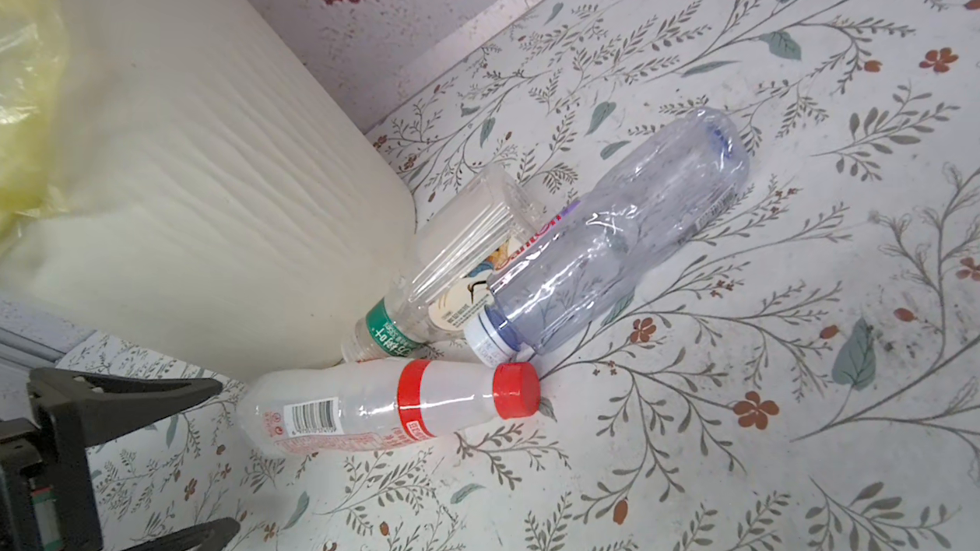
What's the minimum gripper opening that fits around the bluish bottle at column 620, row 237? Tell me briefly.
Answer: About 2.3 inches, judging by the image.
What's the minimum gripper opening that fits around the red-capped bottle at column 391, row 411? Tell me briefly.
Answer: About 2.0 inches, judging by the image.
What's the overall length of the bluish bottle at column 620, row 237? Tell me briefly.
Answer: around 7.3 inches
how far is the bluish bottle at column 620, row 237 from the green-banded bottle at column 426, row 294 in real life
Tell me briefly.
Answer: I get 5.0 inches.
